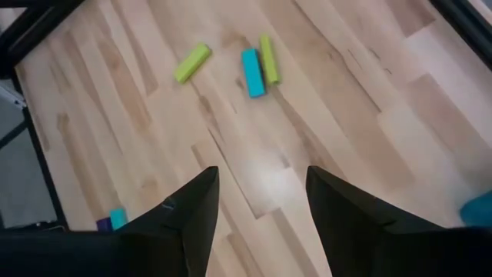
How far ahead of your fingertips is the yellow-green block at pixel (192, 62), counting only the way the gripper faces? The gripper's remaining advance to be level with the yellow-green block at pixel (192, 62) is 34 cm.
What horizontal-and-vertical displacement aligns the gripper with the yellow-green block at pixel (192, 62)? In the plane at right angles to the fingers, the tool must move to align with the yellow-green block at pixel (192, 62) by 10 cm left and 2 cm up.
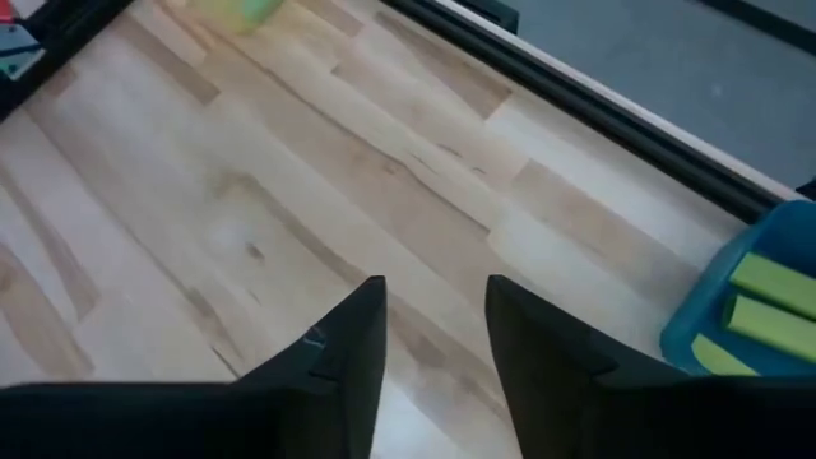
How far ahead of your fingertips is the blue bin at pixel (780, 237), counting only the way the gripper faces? The gripper's remaining advance to be level with the blue bin at pixel (780, 237) is 16 cm.
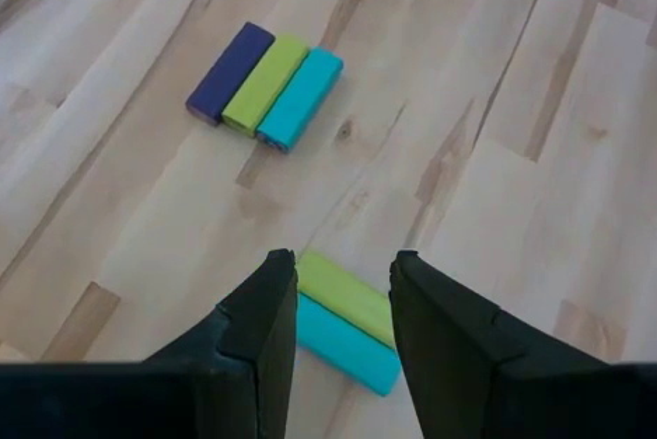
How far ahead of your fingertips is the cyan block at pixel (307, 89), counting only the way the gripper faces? The gripper's remaining advance to be level with the cyan block at pixel (307, 89) is 21 cm.
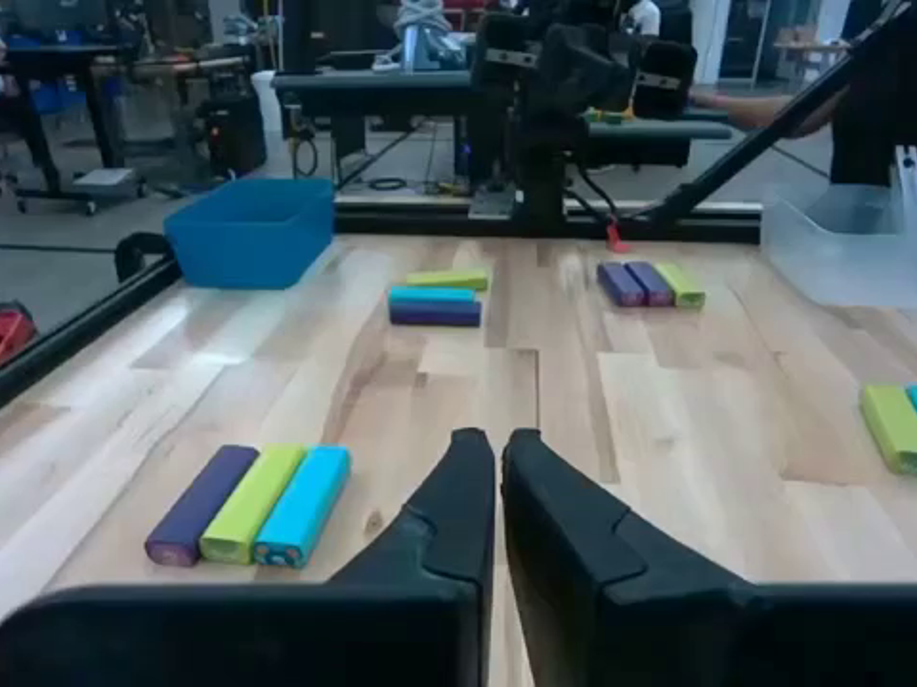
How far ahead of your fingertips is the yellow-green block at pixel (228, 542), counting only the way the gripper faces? The gripper's remaining advance to be level with the yellow-green block at pixel (228, 542) is 14 cm.
